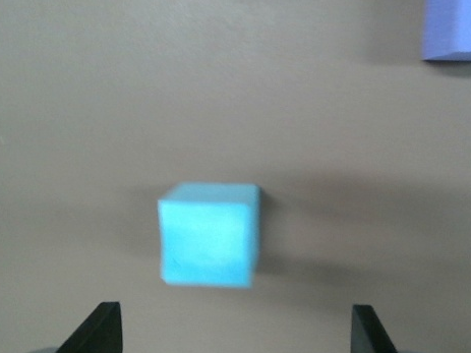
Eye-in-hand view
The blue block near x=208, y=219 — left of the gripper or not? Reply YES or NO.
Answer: YES.
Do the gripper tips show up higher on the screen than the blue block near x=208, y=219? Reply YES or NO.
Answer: NO.
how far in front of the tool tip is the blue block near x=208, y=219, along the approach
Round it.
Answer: Approximately 4 in.
